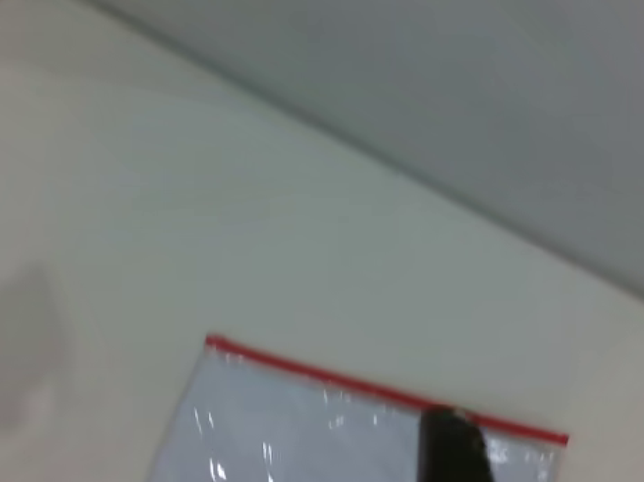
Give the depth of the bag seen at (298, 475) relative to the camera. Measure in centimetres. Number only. 70
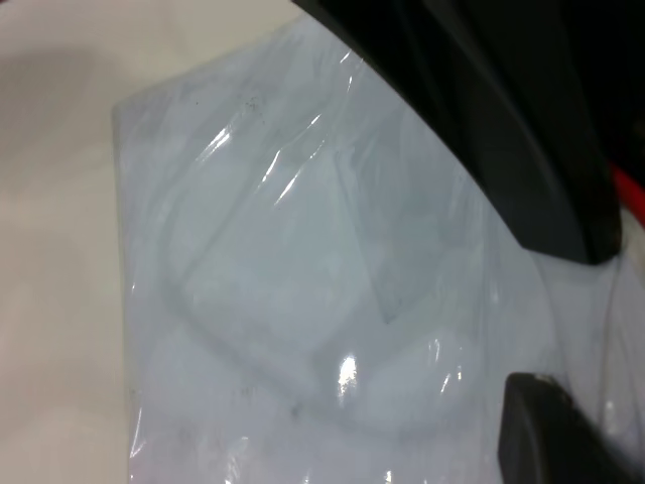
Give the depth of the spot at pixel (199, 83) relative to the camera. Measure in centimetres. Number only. 35
